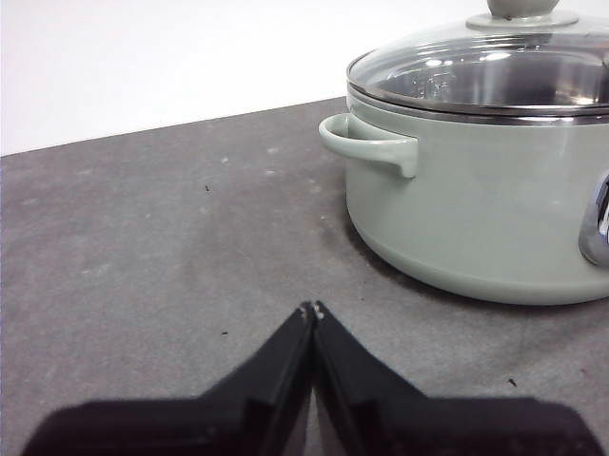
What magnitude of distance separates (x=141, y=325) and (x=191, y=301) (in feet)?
0.128

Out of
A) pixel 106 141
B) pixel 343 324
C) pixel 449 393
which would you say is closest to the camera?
pixel 449 393

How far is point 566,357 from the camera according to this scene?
257 mm

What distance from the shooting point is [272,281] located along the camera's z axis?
0.347 meters

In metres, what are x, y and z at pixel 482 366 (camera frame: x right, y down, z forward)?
(0.102, 0.082, 0.258)

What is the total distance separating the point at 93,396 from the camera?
0.267m

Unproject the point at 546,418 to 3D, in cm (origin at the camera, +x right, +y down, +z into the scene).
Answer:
(2.9, 2.4, 5.4)

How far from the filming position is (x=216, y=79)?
2.423 ft

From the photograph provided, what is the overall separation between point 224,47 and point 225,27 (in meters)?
0.030

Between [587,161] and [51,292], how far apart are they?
393 mm

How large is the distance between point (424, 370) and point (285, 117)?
21.49 inches

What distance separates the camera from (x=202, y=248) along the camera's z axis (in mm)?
399

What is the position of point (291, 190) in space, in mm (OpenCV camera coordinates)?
(-22, -43, 485)

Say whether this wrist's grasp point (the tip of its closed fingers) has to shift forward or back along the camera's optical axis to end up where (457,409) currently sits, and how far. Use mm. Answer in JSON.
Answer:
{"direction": "back", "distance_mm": 77}

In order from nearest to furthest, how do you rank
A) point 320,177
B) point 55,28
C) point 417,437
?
point 417,437
point 320,177
point 55,28

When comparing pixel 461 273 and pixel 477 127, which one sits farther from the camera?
pixel 461 273

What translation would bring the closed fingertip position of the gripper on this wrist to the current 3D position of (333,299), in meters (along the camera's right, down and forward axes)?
(0.017, 0.026, 0.190)

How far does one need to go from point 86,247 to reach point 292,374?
15.45 inches

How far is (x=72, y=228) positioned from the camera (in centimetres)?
45.8

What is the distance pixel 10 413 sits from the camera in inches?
10.29

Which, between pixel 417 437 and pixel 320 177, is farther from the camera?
pixel 320 177

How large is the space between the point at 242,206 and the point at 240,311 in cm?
16.6

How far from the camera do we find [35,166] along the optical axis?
0.632m

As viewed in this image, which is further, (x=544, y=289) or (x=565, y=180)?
(x=544, y=289)

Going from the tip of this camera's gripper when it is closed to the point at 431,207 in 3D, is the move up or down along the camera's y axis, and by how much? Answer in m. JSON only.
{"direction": "up", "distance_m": 0.040}

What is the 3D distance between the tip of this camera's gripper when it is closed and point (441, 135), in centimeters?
14.9

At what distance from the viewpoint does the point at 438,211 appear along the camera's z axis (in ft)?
0.852
